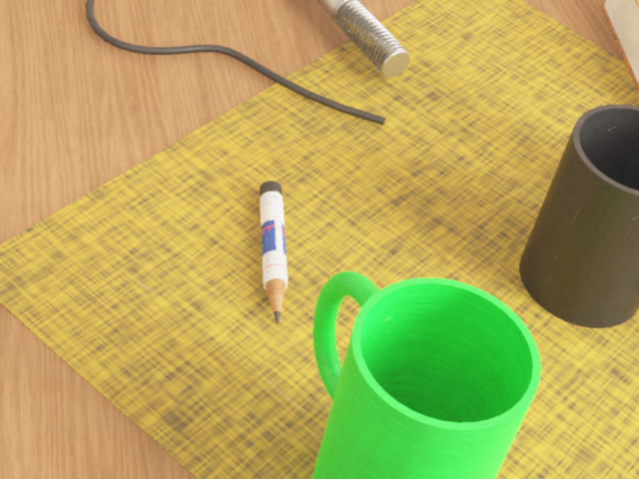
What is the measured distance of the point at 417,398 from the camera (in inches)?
19.78

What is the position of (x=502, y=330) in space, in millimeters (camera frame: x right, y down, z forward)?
(70, 35, 452)

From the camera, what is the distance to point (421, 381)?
494 mm

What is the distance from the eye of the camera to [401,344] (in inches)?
18.75

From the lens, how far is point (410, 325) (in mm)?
468

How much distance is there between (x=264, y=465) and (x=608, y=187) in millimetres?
196

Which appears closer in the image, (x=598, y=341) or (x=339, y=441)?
(x=339, y=441)

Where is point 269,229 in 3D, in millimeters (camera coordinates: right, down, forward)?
(-25, -5, 592)

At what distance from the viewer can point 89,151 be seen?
0.628 meters

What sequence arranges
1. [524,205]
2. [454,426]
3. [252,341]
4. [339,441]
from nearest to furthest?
[454,426] < [339,441] < [252,341] < [524,205]

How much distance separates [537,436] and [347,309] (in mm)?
108

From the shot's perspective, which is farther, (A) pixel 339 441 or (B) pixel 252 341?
(B) pixel 252 341

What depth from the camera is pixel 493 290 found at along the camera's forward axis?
602mm

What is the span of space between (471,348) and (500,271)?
0.148 meters

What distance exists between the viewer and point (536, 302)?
0.600 meters

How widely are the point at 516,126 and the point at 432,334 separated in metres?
0.256

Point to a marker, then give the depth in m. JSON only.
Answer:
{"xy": [273, 244], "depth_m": 0.584}

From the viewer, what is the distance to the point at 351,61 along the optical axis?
71.5 centimetres
